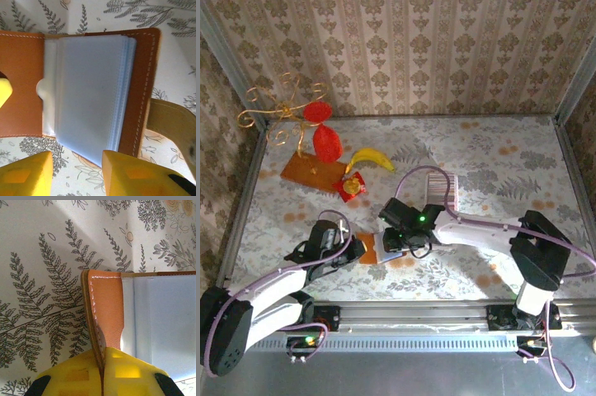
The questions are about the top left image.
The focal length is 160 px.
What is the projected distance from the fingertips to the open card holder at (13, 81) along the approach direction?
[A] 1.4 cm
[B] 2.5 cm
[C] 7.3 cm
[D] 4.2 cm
C
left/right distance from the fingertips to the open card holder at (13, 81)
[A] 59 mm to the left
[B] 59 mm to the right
A
